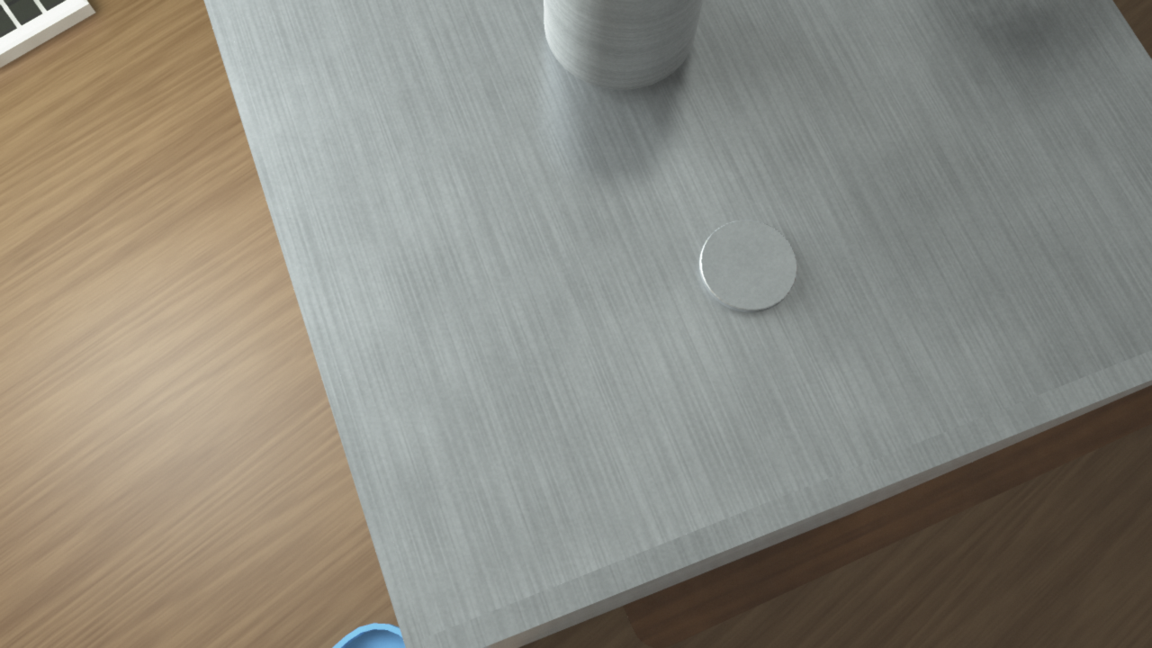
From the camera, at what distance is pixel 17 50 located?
2.111 ft

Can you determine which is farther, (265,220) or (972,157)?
(265,220)

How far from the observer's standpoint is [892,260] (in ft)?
0.722

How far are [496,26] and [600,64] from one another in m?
0.032

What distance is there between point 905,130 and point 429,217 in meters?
0.116

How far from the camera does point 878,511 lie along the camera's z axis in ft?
1.846

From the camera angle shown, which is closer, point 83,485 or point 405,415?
point 405,415

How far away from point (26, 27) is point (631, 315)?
23.85 inches

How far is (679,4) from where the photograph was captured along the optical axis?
8.16 inches

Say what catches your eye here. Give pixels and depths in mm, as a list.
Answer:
- coin (748, 265): 217 mm

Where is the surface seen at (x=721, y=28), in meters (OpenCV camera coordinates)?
(0.036, -0.074, 0.239)

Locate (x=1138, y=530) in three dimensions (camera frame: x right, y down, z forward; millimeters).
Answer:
(332, 122, 562)

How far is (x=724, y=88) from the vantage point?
23.4cm

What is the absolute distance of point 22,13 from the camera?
64.2 cm

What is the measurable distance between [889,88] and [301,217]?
145mm

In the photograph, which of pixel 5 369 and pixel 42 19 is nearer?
pixel 5 369

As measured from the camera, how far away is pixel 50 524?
553 mm

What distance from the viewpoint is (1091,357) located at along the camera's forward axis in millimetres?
214
